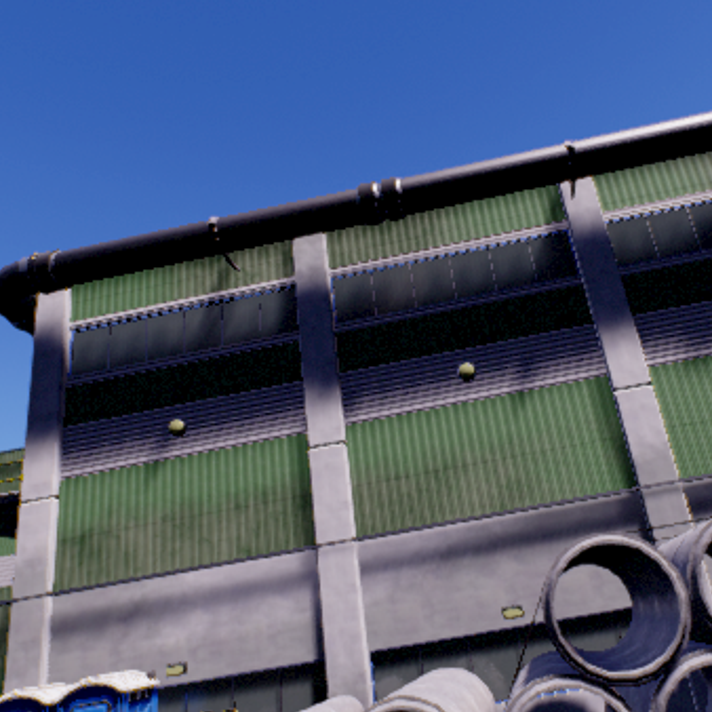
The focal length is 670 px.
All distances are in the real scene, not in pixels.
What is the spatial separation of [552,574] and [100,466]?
13.9m

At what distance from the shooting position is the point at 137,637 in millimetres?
17646

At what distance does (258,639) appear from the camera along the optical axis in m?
16.8

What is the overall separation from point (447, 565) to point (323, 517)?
332 cm

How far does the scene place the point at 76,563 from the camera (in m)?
18.8

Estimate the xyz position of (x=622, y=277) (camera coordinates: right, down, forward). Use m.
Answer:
(7.31, -2.16, 17.52)

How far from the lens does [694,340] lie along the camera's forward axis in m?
16.4

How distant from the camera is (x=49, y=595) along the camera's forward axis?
60.3 ft

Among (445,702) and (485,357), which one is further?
(485,357)

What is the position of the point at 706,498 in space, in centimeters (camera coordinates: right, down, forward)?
(837, 339, 1511)

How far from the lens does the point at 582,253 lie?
1783 cm

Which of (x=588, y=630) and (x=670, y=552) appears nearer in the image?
(x=670, y=552)

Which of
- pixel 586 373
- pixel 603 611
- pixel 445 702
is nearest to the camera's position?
pixel 445 702

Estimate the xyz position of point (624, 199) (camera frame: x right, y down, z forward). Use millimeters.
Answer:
(7712, -4489, 18292)

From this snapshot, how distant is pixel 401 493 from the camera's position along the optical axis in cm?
1711

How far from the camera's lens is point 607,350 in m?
16.7

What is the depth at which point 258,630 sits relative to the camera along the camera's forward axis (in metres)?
16.9

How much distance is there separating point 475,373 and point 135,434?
9.52 metres

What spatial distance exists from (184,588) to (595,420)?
11.1m

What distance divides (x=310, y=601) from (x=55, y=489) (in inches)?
306

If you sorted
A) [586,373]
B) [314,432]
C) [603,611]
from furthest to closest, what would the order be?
[314,432], [586,373], [603,611]

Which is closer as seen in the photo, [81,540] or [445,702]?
[445,702]

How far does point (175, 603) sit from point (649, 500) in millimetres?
11904
